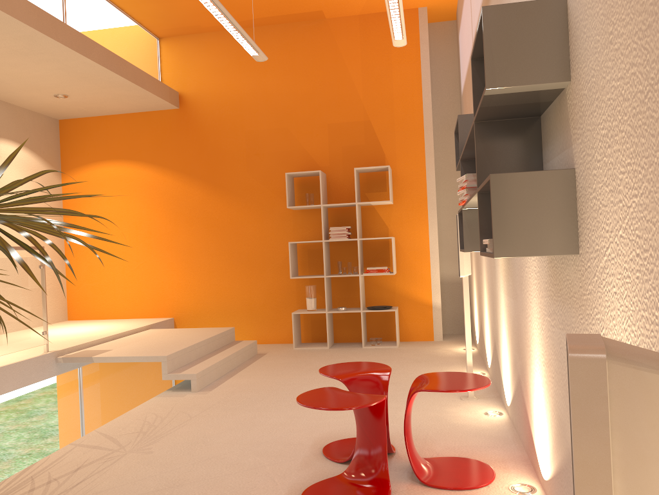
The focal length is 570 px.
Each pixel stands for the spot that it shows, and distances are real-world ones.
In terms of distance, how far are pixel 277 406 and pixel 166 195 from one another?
390 centimetres

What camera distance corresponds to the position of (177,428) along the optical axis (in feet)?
12.1

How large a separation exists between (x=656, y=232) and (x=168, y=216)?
657 cm

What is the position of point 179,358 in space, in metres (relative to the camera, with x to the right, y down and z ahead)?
(-1.30, 0.95, 4.92)

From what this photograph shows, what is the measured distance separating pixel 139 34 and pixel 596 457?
720 cm

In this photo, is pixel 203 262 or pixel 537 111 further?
pixel 203 262

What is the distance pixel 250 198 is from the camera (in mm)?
6954

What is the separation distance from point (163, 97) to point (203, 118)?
562mm

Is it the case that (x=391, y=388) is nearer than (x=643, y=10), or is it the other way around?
(x=643, y=10)

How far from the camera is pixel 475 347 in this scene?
6081 millimetres

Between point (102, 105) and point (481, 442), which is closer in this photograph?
point (481, 442)

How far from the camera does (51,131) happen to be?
7.23m

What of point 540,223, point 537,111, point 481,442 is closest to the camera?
point 540,223

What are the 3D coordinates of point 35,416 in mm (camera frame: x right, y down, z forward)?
(-2396, 1378, 4655)

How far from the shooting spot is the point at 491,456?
2952 millimetres

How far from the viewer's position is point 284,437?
3.40 meters

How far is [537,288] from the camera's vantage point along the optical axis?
97.0 inches

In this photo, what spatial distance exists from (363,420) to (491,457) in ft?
2.47

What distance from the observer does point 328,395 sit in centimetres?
258

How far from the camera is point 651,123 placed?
1143 mm

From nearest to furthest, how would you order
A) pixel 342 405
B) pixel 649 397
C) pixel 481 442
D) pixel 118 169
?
pixel 649 397 < pixel 342 405 < pixel 481 442 < pixel 118 169

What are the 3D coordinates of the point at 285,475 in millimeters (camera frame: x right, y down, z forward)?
(-219, 1129, 2832)

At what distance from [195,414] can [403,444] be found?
1568mm
